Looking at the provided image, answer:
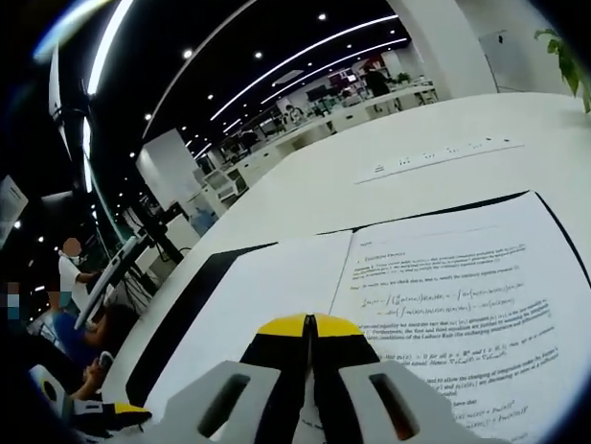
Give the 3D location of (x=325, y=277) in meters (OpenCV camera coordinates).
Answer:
(0.024, 0.046, 0.162)

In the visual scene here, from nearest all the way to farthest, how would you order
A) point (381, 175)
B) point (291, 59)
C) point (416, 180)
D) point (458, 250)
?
1. point (458, 250)
2. point (416, 180)
3. point (381, 175)
4. point (291, 59)

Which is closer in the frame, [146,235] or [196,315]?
[196,315]

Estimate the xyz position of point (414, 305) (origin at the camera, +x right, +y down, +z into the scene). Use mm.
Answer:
(70, 49, 97)

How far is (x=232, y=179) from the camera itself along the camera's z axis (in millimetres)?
3005

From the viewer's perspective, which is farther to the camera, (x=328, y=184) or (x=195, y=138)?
(x=195, y=138)

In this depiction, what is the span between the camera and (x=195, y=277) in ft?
1.076

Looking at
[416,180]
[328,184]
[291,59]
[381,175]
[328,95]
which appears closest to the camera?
[416,180]

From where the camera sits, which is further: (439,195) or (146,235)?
(146,235)

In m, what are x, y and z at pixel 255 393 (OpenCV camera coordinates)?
(-0.013, 0.051, 0.043)

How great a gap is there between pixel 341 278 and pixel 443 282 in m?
0.078

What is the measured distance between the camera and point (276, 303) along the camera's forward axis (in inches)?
6.62

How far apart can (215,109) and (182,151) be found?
1.623 meters

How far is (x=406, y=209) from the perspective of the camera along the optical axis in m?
0.186

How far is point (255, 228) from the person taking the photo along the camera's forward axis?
0.364 m

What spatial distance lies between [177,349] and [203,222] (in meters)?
3.658

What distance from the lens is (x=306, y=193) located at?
1.239ft

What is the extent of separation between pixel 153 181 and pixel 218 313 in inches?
193.54

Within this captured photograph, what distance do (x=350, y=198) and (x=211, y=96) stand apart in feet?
16.654

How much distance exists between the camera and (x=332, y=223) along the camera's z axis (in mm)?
239

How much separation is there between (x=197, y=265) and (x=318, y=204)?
0.895 feet

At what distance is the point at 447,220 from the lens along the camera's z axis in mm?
131

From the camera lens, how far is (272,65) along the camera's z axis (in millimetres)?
3899
